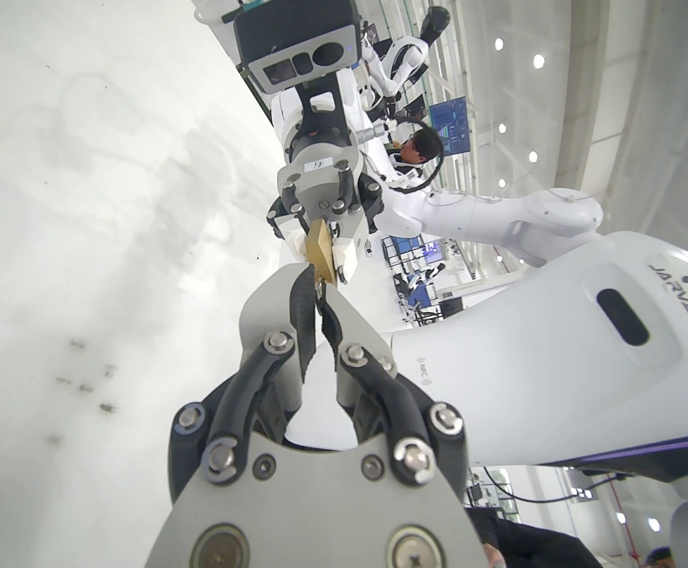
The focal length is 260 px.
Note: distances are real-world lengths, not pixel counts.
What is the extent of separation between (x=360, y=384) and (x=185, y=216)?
0.276 metres

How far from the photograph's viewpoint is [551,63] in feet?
11.560

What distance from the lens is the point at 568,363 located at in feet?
0.883

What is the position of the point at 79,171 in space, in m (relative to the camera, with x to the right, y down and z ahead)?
(-0.191, -0.089, 0.185)

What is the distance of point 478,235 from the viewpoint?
1.620 feet

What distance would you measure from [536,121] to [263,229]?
627.3 cm

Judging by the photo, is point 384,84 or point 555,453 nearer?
point 555,453

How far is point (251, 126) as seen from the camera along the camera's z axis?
48.2cm

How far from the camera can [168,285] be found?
232 millimetres

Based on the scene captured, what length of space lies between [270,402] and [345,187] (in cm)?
14.4

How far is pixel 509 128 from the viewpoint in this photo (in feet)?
16.236

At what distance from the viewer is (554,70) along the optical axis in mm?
3544

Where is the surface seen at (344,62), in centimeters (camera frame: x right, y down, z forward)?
(1.1, -13.5, 14.9)

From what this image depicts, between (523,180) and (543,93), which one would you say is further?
(523,180)

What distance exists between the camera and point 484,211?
18.57 inches

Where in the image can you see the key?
[320, 287]

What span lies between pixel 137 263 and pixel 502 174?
7012 millimetres

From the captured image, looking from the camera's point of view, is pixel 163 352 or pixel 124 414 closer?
pixel 124 414
